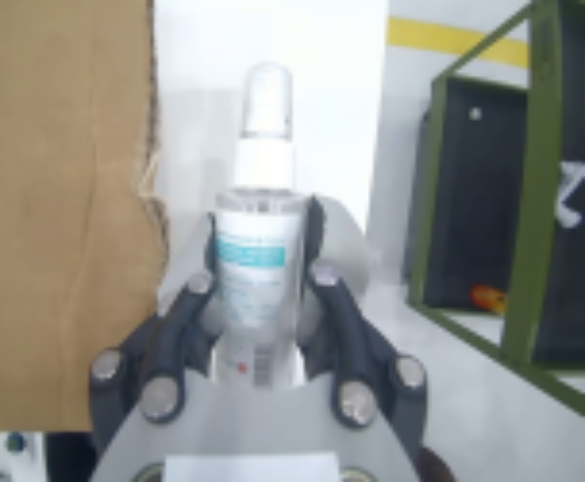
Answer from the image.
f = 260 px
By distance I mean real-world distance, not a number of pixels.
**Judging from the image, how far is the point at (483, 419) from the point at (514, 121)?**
40.5in

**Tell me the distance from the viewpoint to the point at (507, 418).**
39.7in

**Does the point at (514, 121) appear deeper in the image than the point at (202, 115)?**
yep

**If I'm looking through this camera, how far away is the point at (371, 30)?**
9.0in

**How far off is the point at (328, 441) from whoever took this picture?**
2.3in

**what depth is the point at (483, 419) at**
39.3in

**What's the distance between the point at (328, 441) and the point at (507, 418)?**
54.4in

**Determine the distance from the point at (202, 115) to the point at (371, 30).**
6.9in

